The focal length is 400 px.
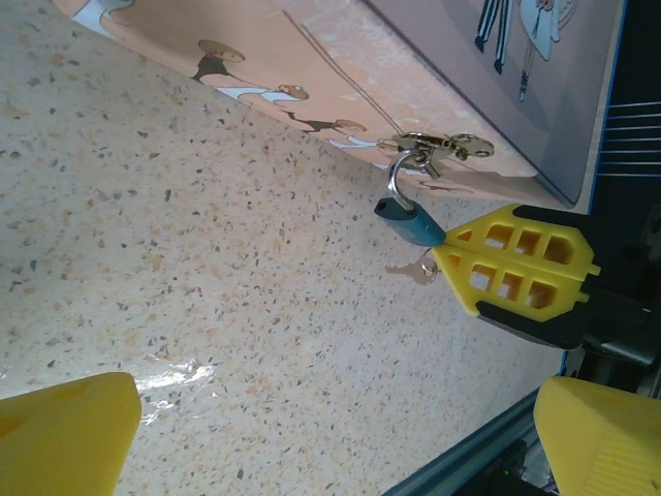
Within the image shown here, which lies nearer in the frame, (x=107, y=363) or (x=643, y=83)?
(x=107, y=363)

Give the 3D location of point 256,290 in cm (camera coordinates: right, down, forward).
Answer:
(-3.3, 1.9, 17.9)

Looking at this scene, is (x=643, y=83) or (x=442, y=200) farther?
(x=643, y=83)

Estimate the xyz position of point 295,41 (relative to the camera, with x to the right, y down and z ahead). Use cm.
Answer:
(-0.9, -5.2, 10.1)

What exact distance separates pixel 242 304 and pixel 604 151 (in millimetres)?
711

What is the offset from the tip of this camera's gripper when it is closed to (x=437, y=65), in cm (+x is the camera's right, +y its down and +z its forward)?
(2.6, -8.1, 1.0)

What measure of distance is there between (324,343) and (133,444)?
0.330 ft

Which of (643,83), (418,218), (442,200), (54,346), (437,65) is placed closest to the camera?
(437,65)

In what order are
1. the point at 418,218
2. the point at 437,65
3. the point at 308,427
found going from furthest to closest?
1. the point at 308,427
2. the point at 418,218
3. the point at 437,65

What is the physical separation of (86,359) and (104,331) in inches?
0.40

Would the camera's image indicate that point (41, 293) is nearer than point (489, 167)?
Yes

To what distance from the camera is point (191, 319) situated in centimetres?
15.8

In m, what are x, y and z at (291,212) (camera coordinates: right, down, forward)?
(-0.018, -0.016, 0.187)

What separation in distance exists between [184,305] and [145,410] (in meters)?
0.041

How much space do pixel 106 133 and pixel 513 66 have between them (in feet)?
0.449

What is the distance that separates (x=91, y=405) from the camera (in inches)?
3.03

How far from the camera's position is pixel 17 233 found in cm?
11.4

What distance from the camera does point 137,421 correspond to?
0.310ft

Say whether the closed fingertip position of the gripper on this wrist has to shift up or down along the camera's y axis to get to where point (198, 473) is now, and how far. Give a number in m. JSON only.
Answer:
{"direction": "down", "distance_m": 0.062}

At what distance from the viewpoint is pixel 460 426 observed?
368 millimetres

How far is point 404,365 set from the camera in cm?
28.0

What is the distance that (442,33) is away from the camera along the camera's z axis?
4.04 inches

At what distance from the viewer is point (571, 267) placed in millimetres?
149

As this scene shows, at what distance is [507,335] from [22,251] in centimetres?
42.7

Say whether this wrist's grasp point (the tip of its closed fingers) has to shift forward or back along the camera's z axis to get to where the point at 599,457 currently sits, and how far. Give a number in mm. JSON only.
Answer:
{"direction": "back", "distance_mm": 22}

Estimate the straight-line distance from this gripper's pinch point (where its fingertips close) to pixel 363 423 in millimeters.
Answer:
179

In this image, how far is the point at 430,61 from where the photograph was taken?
0.101 m
